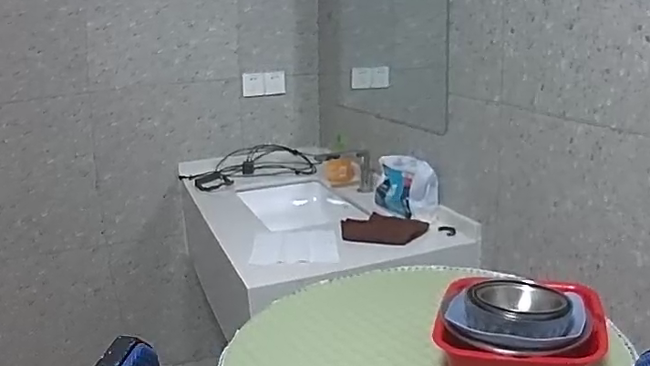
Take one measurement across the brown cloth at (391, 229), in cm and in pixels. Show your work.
True span ~ 22.4 cm
Edges: (341, 226), (425, 232)
Span in the image = sqrt((425 - 341)**2 + (232 - 226)**2) = 84 px
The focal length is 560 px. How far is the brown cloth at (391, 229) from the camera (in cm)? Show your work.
Distance = focal length * true span / span in the image = 560 * 22.4 / 84 = 149.3 cm
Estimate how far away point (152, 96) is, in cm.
195.9
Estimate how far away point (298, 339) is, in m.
0.81
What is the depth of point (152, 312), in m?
2.13
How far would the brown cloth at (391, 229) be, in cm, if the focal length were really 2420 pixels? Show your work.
Distance = focal length * true span / span in the image = 2420 * 22.4 / 84 = 645.3 cm
